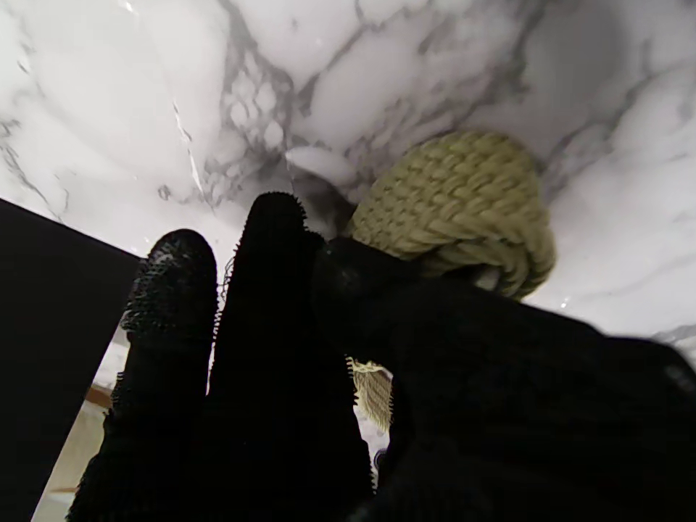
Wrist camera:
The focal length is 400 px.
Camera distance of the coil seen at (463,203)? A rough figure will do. 9 centimeters
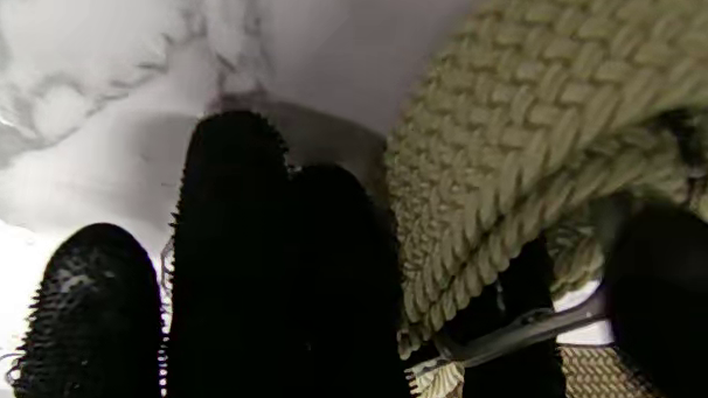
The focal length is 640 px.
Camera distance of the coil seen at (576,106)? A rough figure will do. 9 centimeters
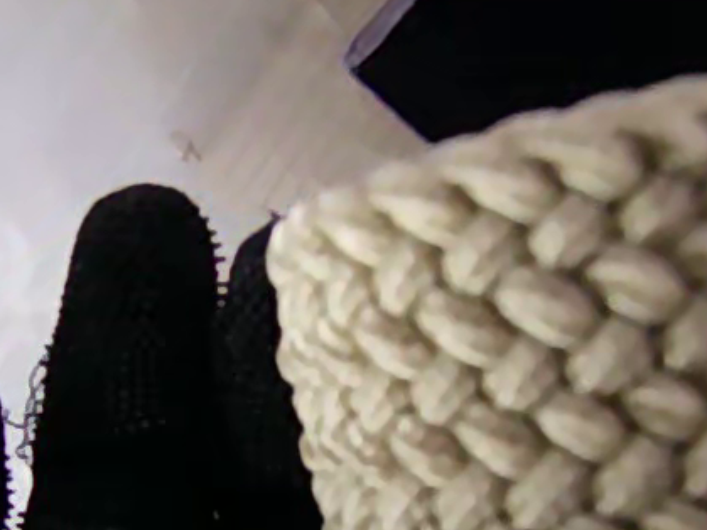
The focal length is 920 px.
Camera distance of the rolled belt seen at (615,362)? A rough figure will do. 7 centimeters
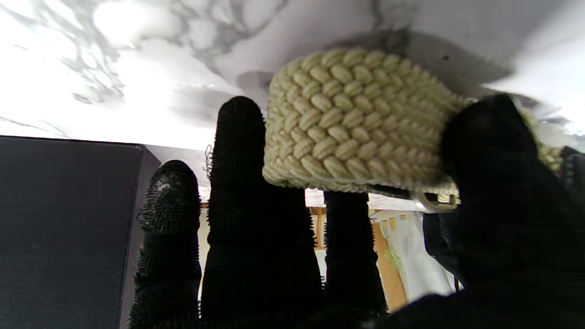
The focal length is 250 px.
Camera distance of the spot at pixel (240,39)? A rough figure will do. 7 centimeters
